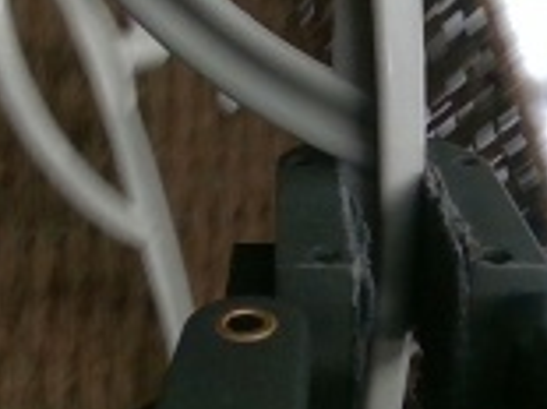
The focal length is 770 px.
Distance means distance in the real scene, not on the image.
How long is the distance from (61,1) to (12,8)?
0.018m

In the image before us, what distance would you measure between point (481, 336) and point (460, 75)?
173mm

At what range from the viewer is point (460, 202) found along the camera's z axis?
0.294ft

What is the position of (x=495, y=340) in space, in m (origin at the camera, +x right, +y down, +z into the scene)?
(0.023, 0.014, 0.079)

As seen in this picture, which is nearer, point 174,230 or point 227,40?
point 227,40

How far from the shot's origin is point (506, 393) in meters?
0.081

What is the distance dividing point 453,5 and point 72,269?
0.509ft

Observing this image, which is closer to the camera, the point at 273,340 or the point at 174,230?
the point at 273,340

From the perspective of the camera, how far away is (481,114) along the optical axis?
0.231 metres

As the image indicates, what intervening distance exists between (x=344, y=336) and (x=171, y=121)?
0.231 m

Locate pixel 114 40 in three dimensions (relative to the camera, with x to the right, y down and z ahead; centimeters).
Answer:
(-6.1, -6.4, 29.5)

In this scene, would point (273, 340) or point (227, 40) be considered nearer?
point (273, 340)

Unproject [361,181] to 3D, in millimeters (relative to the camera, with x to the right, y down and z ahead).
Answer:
(12, -3, 100)

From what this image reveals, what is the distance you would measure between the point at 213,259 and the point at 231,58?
198 millimetres

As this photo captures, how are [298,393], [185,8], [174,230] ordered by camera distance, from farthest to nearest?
[174,230] → [185,8] → [298,393]

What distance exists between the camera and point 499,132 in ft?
0.734

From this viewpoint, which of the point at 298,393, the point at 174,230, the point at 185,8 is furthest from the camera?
the point at 174,230

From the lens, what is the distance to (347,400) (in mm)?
81

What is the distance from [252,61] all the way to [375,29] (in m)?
0.016

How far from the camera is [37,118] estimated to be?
0.919 feet

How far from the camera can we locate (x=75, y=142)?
0.283m

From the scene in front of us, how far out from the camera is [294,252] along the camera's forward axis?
8.2 centimetres

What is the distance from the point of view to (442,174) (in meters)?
0.097
